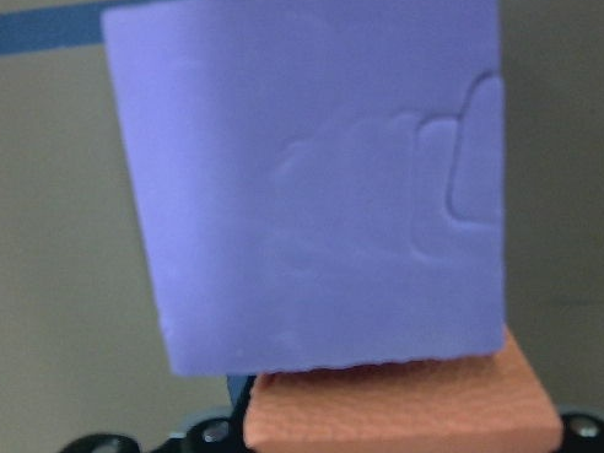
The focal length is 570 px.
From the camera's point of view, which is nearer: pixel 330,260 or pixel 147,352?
pixel 330,260

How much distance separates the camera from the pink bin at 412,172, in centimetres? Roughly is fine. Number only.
not visible

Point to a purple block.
323,177

